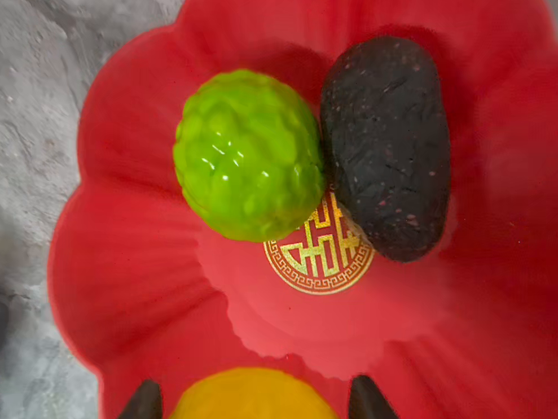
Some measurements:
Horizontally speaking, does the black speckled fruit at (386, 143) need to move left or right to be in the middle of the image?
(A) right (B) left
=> B
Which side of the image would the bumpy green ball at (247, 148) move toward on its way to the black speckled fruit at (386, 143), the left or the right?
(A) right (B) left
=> A
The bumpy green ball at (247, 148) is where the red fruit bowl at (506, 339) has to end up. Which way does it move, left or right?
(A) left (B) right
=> A
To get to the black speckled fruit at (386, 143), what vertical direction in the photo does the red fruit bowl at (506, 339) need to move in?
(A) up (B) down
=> A
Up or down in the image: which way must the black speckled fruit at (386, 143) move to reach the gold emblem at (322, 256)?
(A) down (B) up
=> A
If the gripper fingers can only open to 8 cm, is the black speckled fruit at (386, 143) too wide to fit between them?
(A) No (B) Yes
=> A
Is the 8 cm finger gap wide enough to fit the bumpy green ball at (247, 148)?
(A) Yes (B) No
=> A
